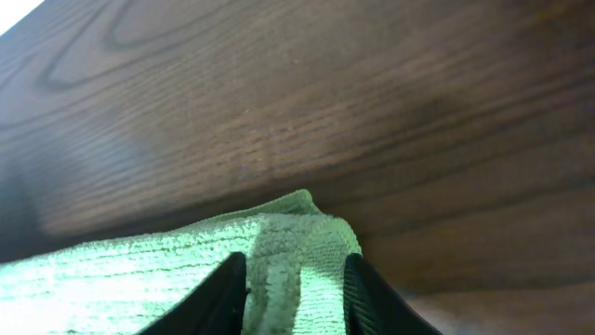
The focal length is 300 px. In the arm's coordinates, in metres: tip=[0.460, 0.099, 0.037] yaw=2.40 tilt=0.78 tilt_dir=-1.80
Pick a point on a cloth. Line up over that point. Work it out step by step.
Cloth: pixel (98, 288)
Spot straight below the gripper: (294, 277)
Error right in the image ≈ -0.128 m
Error up in the image ≈ -0.016 m
Image right, in the arm's axes = (cos(yaw), sin(yaw)) = (cos(2.40), sin(2.40)) = (-0.737, 0.675)
Image up, in the arm's axes = (-sin(yaw), cos(yaw)) = (-0.675, -0.737)
Move = error right * image right + error up * image up = -0.128 * (-0.737, 0.675) + (-0.016) * (-0.675, -0.737) = (0.105, -0.075) m
Goal = tip + move = (0.460, 0.099) + (0.105, -0.075) = (0.565, 0.024) m
Distance to move = sqrt(0.105^2 + (-0.075)^2) = 0.129 m
Already lined up (within 0.02 m)? 0.129 >= 0.02, so no
